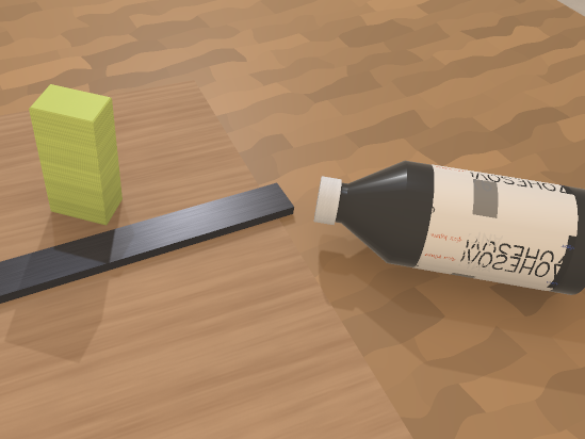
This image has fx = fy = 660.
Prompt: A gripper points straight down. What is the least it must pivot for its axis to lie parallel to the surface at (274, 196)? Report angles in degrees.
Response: 90 deg

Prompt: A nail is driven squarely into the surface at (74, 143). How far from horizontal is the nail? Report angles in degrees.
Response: 0 deg

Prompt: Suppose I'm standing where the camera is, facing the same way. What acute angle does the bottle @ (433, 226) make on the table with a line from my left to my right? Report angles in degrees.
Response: 7 deg

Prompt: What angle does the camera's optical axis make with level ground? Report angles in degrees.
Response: 45 deg

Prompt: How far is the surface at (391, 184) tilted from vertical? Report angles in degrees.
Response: 56 deg

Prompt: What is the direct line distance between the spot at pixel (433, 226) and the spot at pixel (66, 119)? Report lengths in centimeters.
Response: 22.5 centimetres

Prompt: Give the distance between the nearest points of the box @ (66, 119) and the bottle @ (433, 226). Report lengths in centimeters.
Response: 13.4 centimetres

